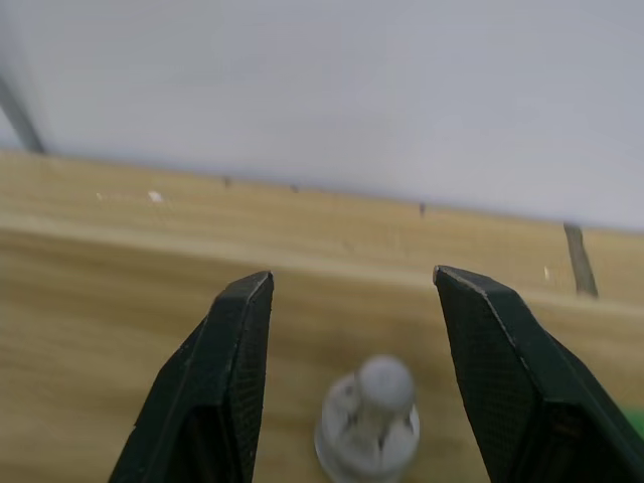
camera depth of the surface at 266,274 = 9.4 centimeters
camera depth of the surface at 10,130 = 22.8 centimeters
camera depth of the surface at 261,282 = 8.9 centimeters
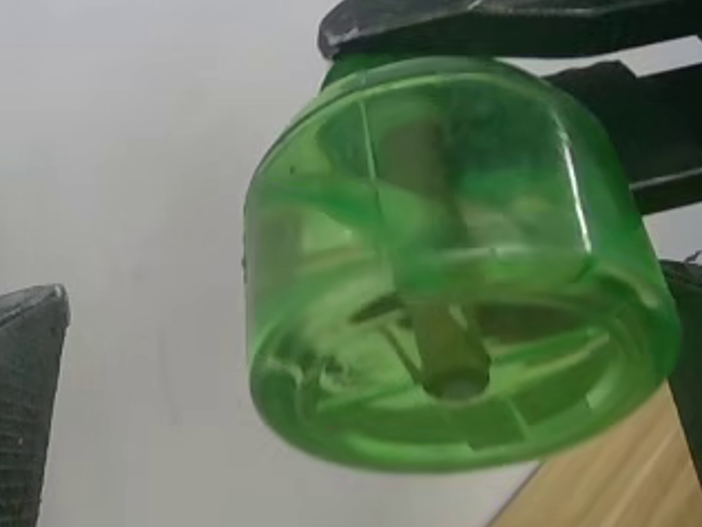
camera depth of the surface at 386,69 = 9.7 centimeters
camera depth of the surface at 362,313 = 9.4 centimeters
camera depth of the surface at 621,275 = 9.1 centimeters
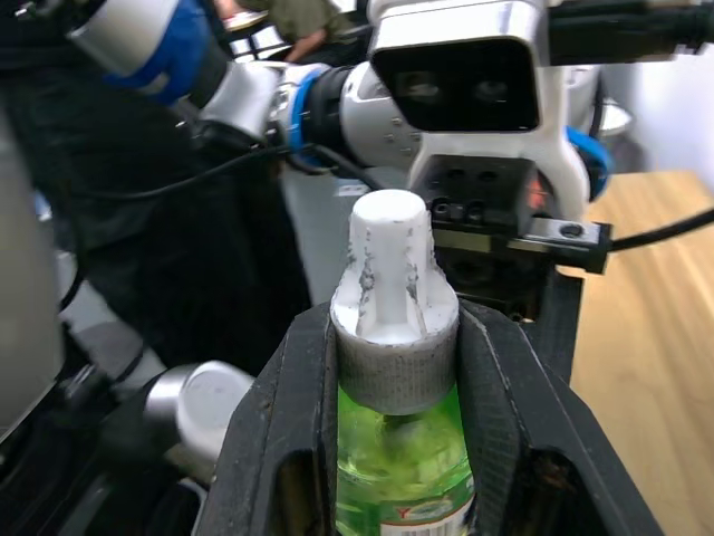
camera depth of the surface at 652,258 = 41.4 centimeters
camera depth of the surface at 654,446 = 27.9 centimeters
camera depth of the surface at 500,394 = 6.6 centimeters
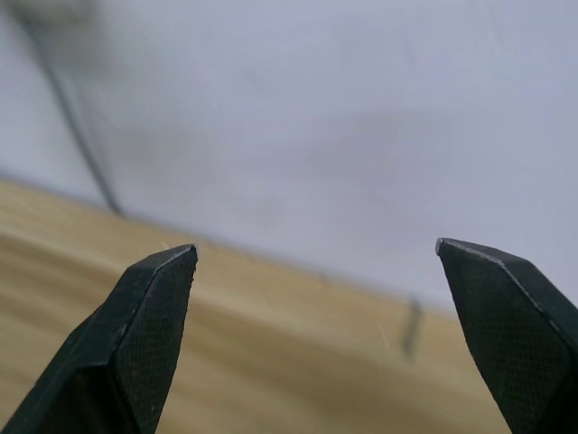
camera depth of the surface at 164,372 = 7.5 centimeters
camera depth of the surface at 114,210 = 34.0 centimeters
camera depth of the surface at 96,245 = 30.6 centimeters
